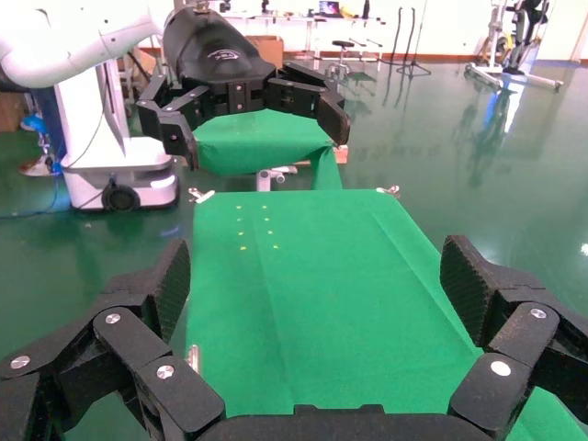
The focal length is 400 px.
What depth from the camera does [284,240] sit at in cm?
95.0

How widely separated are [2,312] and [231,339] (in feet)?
4.283

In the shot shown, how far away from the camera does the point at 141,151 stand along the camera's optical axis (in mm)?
2123

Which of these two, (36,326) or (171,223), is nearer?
(36,326)

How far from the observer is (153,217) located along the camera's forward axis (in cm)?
206.2

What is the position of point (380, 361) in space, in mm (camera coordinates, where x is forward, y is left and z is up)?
(657, -143, -232)

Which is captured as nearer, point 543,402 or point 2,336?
point 543,402

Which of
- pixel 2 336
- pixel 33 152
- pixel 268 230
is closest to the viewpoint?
pixel 268 230

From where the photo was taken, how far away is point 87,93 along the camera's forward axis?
5.909 ft

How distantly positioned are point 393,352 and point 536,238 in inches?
70.32

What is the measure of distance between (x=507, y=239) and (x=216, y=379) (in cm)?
190.6

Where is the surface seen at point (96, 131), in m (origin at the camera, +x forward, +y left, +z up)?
(1.901, 0.945, 0.423)

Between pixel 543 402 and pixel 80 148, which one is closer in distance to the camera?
pixel 543 402

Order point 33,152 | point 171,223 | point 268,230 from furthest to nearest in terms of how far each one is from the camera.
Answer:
point 33,152
point 171,223
point 268,230

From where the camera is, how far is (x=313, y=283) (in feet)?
2.691

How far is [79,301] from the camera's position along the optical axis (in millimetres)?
1568

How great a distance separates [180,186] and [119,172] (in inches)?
15.24

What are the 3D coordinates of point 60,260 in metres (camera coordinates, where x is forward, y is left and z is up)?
(1.766, 1.042, -0.178)

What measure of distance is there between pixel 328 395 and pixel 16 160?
2.891 m

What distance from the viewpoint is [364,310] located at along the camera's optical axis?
758 mm

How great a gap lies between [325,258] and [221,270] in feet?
0.750

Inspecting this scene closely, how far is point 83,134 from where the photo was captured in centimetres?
188.7

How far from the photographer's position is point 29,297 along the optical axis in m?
1.577
